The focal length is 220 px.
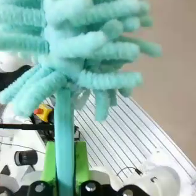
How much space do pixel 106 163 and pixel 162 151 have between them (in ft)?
0.897

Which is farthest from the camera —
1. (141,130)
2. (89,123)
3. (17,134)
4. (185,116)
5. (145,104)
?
(17,134)

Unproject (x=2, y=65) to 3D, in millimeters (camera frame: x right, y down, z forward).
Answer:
(-407, -142, 886)

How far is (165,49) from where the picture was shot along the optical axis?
0.692 meters

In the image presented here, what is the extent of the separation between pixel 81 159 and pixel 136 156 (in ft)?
2.619

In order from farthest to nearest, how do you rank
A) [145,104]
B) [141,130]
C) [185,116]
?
[141,130] > [145,104] > [185,116]

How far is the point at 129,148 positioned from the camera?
2.953ft

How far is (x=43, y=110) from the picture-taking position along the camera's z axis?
1186 millimetres

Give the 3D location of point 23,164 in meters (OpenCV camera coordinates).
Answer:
(-0.376, 0.346, 1.065)

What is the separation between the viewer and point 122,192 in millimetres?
97

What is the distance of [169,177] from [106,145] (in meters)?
0.349

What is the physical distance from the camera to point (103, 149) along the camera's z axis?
986 mm

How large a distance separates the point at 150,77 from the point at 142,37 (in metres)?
0.144

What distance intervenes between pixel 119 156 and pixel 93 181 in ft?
2.794

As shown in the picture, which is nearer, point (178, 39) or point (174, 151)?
point (178, 39)

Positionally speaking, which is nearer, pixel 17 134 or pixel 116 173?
pixel 116 173

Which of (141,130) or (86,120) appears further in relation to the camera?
(86,120)

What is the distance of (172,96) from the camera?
26.29 inches

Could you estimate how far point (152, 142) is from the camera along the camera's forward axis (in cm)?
83.5

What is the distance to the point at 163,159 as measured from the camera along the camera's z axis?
794 millimetres

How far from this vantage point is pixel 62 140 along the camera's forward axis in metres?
0.111

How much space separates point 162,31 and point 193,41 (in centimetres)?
11.4

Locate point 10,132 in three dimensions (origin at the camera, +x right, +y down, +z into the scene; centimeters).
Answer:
(-51.5, 20.8, 123.8)
